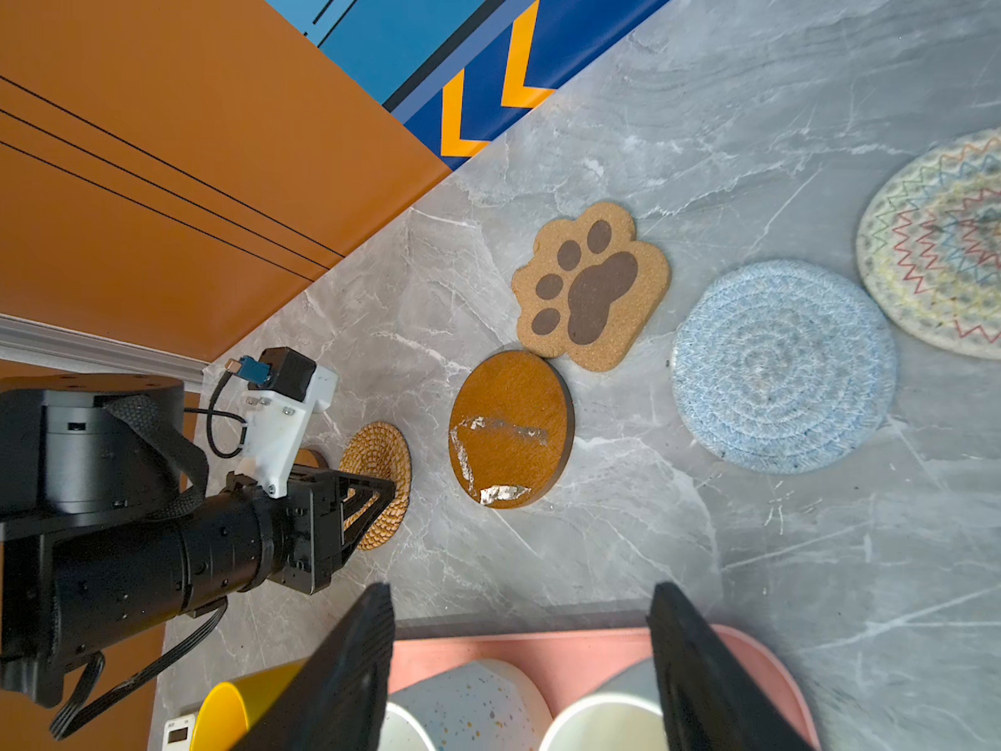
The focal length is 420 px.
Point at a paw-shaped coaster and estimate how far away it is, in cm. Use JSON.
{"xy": [589, 288], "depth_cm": 30.4}
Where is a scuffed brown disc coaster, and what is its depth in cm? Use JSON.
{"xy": [514, 413], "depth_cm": 30.9}
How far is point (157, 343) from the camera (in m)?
0.68
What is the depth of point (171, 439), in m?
0.21
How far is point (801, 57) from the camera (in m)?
0.26
